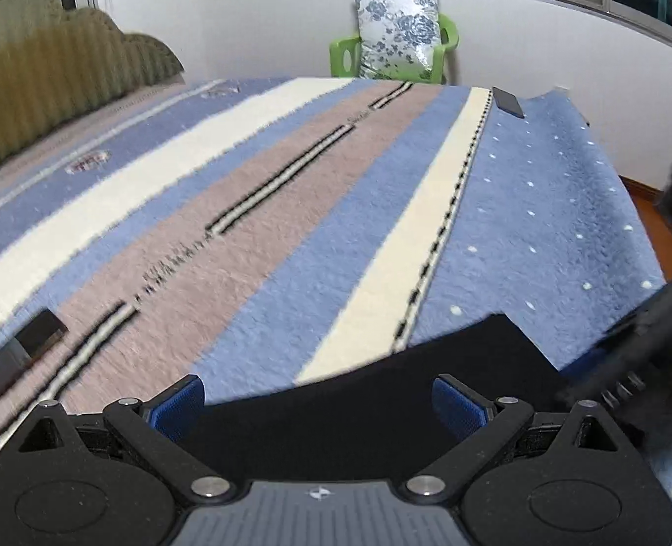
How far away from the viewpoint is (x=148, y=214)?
485mm

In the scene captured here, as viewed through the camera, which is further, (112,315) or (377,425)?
(112,315)

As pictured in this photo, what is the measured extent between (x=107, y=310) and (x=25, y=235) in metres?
0.378

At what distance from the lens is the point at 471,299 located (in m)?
0.313

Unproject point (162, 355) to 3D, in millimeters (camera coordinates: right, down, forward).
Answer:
(-147, 69, 283)

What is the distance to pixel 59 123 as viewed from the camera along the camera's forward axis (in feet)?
4.127

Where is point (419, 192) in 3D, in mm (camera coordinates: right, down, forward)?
(111, -107, 475)

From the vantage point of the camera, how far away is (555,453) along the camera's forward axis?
0.064 m

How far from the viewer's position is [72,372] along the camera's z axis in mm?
265

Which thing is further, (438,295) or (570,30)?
(570,30)

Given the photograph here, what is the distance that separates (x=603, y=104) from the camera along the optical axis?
1.334m

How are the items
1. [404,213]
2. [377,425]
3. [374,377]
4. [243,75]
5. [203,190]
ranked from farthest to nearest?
[243,75] > [203,190] > [404,213] > [374,377] > [377,425]

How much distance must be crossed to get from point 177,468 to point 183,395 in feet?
0.177

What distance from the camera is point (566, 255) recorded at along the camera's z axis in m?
0.356

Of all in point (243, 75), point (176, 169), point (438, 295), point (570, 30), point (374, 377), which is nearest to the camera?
point (374, 377)

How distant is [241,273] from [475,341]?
232 millimetres

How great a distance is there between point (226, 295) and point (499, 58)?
1769 mm

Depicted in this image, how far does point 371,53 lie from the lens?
1460 millimetres

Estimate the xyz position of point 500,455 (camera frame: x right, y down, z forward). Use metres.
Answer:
(0.038, 0.041, 0.070)

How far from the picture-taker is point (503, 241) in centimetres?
38.0

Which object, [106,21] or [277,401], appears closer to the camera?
[277,401]

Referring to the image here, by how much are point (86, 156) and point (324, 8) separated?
1.482m

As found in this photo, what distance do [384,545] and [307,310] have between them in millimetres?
278
